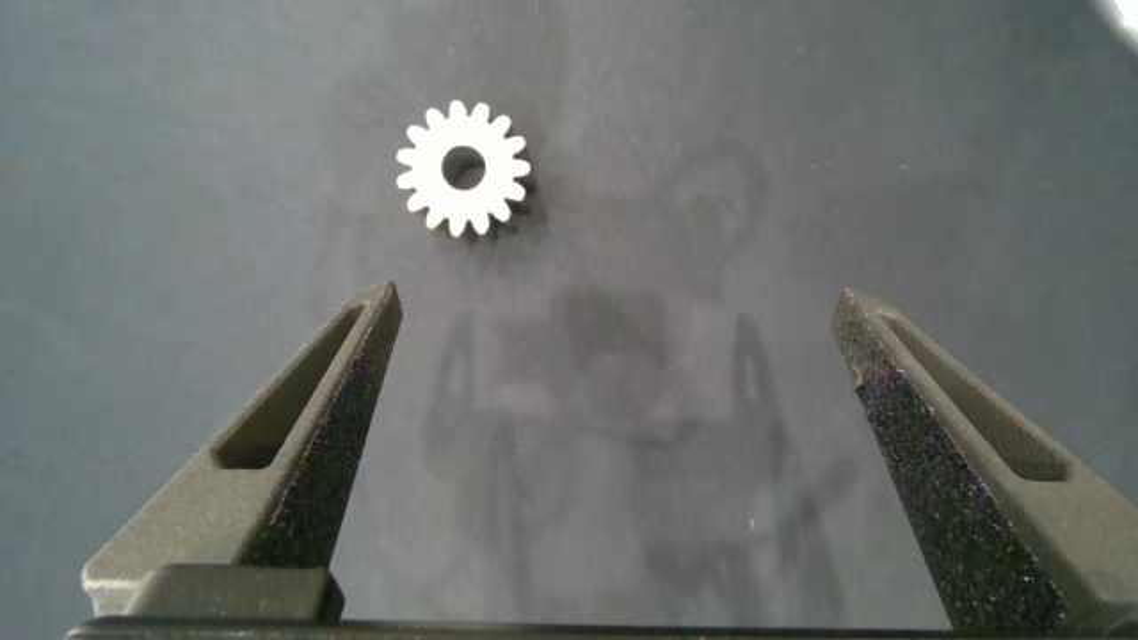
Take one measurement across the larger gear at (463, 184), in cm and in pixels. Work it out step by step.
Real span ≈ 4.1 cm
Edge pixels: (463, 105), (463, 232)
Span in the image = 232 − 105 = 127 px
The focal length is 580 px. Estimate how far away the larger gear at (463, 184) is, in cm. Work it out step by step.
Depth = focal length × real span / span in the image = 580 × 4.1 / 127 = 18.7 cm
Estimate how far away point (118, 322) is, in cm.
21.3
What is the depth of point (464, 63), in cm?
20.9
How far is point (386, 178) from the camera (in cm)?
21.0
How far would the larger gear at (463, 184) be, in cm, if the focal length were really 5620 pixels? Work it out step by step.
Depth = focal length × real span / span in the image = 5620 × 4.1 / 127 = 181.4 cm
